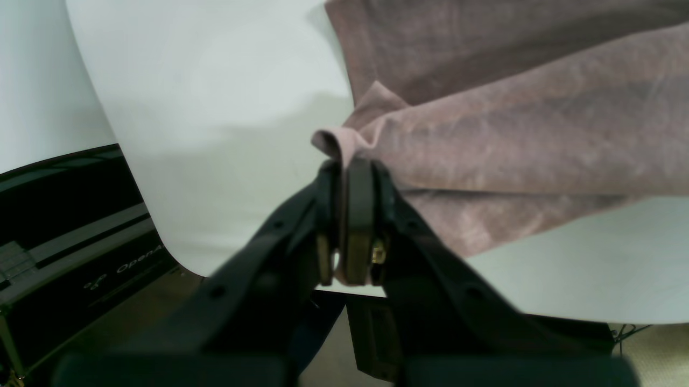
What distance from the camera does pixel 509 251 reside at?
17.7cm

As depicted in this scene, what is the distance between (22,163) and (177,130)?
0.951ft

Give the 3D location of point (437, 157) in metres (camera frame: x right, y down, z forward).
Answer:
(0.043, -0.019, 0.143)

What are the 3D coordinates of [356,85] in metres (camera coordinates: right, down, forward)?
(0.004, -0.067, 0.176)

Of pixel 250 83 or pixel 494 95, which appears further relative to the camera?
pixel 250 83

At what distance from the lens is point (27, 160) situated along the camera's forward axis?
36.7cm

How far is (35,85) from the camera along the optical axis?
353 millimetres

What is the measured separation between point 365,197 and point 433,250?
0.028m

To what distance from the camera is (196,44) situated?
21.3 centimetres

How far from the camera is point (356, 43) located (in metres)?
0.168

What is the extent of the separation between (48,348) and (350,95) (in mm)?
1438

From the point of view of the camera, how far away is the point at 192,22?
0.207 metres

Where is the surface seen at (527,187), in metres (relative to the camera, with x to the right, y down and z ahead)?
(0.085, -0.004, 0.140)

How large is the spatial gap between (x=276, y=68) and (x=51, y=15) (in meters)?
0.378

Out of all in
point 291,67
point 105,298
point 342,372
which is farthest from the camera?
point 342,372

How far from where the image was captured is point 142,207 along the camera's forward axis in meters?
1.008

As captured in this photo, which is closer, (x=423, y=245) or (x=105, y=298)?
(x=423, y=245)

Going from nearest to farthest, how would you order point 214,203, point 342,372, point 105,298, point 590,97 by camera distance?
point 590,97
point 214,203
point 105,298
point 342,372

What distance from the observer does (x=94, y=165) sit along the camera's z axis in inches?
38.35

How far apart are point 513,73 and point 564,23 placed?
26mm

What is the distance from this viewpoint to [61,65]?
0.368 meters

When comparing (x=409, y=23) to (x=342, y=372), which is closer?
(x=409, y=23)

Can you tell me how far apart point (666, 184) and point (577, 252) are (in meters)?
0.054
